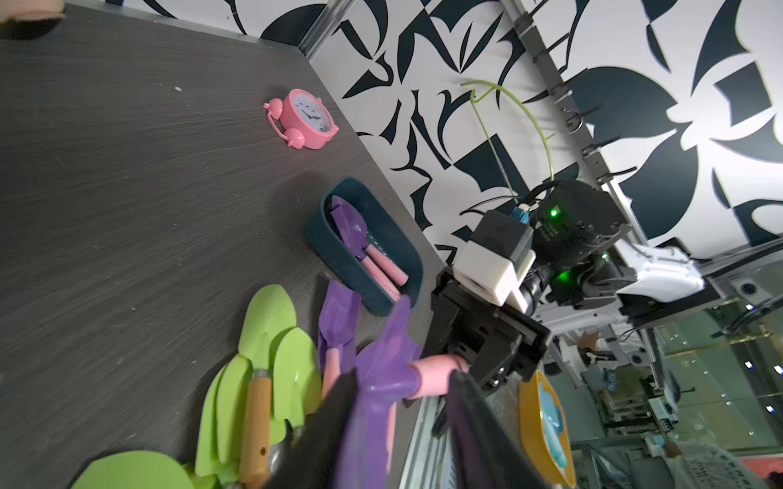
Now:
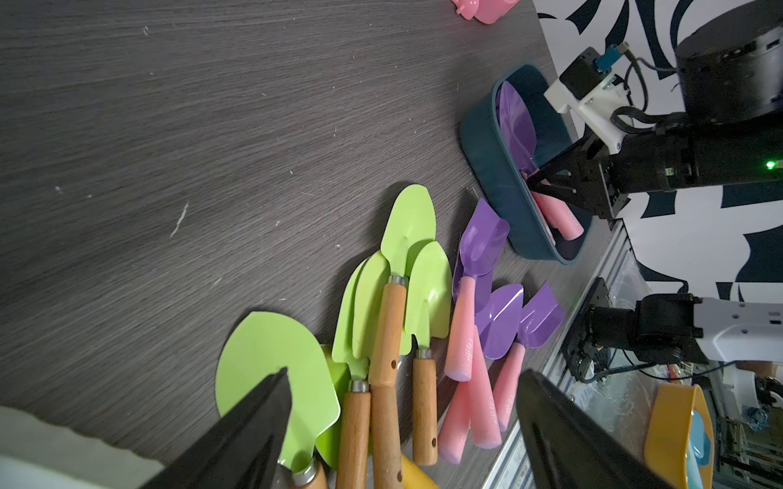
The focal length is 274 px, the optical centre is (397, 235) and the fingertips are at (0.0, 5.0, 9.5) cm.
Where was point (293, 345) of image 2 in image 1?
[152, 476]
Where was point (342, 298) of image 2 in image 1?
[202, 410]
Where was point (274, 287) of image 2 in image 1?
[119, 427]
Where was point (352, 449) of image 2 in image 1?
out of view
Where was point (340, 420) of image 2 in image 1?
out of view
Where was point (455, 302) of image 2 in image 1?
[323, 374]
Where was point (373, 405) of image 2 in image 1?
out of view
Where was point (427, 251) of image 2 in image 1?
[288, 339]
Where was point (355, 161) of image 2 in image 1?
[205, 280]
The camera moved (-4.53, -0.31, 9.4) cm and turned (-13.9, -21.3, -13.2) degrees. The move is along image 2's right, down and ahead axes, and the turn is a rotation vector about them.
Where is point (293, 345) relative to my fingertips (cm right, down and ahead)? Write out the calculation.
In image 1: (152, 476)
Lens distortion: small, but non-square pixels can throw off triangulation
Depth by eye ≈ 20.0 cm
Right of the camera ≈ -7.7 cm
Down from the camera ≈ 7.6 cm
Offset = (right, down, depth) − fingertips = (-7.7, 7.6, 20.0) − (0.0, 5.0, 9.5) = (-7.7, 2.6, 10.5) cm
Would the fingertips close on that exact spot? no
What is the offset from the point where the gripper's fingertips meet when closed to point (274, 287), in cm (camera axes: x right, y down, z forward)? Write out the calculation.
In image 1: (119, 427)
Lens distortion: small, but non-square pixels can throw off triangulation
Depth by eye ≈ 21.0 cm
Right of the camera ≈ -9.5 cm
Down from the camera ≈ 3.7 cm
Offset = (right, down, depth) − fingertips = (-9.5, 3.7, 21.0) − (0.0, 5.0, 9.5) = (-9.5, -1.3, 11.5) cm
Would the fingertips close on that exact spot? no
